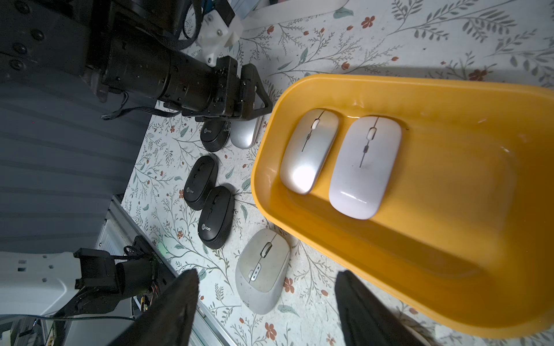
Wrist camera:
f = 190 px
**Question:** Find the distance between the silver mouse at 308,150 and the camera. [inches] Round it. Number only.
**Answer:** 10

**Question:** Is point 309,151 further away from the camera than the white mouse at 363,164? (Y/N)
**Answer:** Y

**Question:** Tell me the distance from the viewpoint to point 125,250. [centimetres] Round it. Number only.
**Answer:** 45

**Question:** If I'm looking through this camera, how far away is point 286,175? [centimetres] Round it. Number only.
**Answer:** 26

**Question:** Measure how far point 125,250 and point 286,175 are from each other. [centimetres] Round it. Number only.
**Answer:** 43

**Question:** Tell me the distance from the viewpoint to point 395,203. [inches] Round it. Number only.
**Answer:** 8

